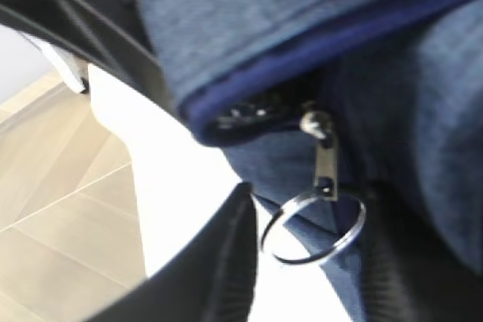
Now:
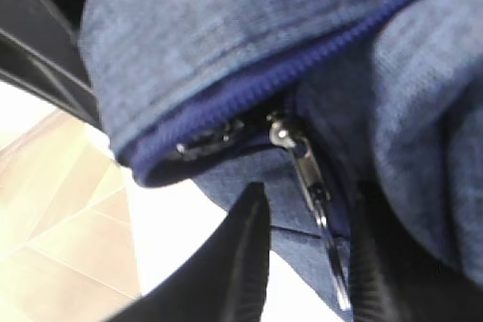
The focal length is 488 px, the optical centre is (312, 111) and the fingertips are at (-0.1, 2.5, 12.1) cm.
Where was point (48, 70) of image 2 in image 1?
[91, 28]
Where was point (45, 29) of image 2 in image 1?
out of view
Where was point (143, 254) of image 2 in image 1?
[152, 230]
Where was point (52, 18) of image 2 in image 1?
out of view
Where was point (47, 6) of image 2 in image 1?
out of view
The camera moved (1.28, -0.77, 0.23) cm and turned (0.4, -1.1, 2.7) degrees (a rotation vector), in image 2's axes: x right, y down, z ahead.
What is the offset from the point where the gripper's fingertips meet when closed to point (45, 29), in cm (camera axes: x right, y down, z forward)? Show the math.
In image 1: out of view, so can't triangulate
Depth by eye ≈ 10.4 cm
Right of the camera = (x - centre x) * depth / focal length = (45 - 312) * 10.4 / 488 = -5.7 cm
Down from the camera = (y - centre y) * depth / focal length = (29 - 111) * 10.4 / 488 = -1.7 cm
From the fingertips = (right, down, depth) - fingertips = (-5.7, -1.7, 10.4) - (-0.1, 2.5, 12.1) = (-5.6, -4.2, -1.7) cm
Between the fingers? no
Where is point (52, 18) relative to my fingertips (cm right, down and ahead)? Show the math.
In image 1: out of view, so can't triangulate
Depth by eye ≈ 10.5 cm
Right of the camera = (x - centre x) * depth / focal length = (52 - 312) * 10.5 / 488 = -5.6 cm
Down from the camera = (y - centre y) * depth / focal length = (18 - 111) * 10.5 / 488 = -2.0 cm
From the fingertips = (right, down, depth) - fingertips = (-5.6, -2.0, 10.5) - (-0.1, 2.5, 12.1) = (-5.5, -4.5, -1.6) cm
Between the fingers? no
